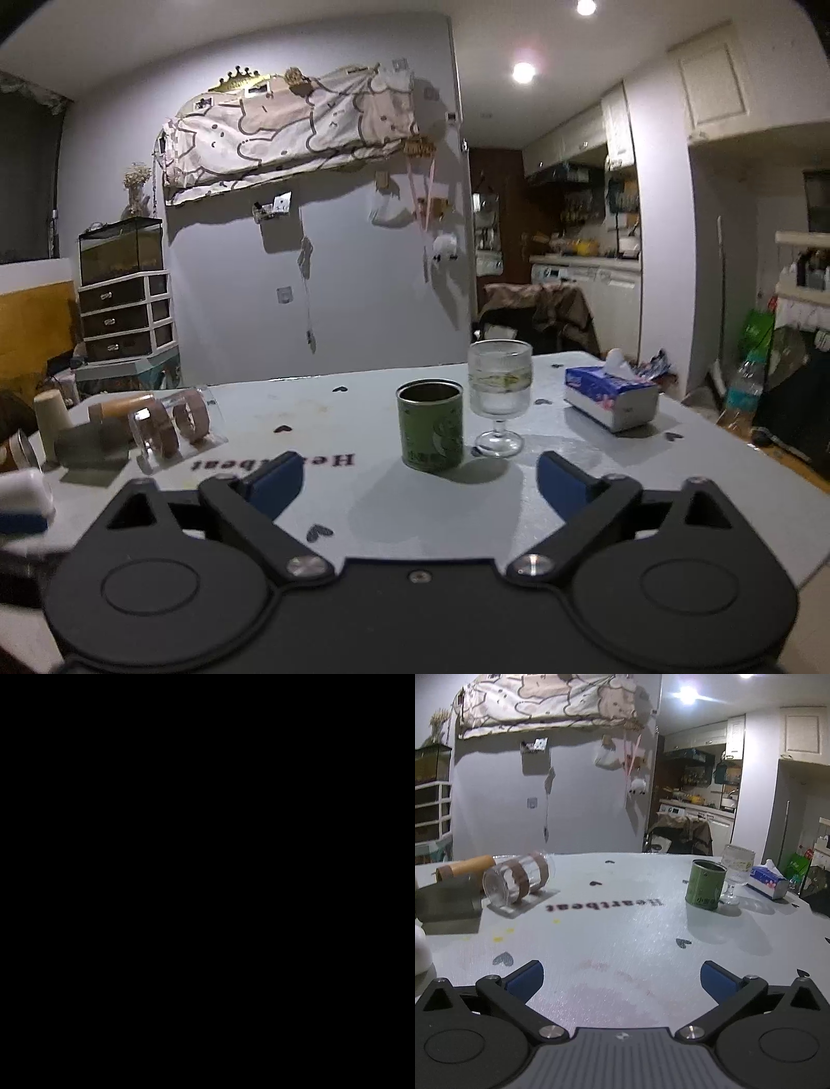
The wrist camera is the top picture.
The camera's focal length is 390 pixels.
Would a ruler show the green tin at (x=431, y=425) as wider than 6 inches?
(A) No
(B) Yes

A

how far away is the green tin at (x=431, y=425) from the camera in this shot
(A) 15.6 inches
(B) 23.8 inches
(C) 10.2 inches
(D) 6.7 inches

A

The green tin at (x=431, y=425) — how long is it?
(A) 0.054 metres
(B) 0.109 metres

B

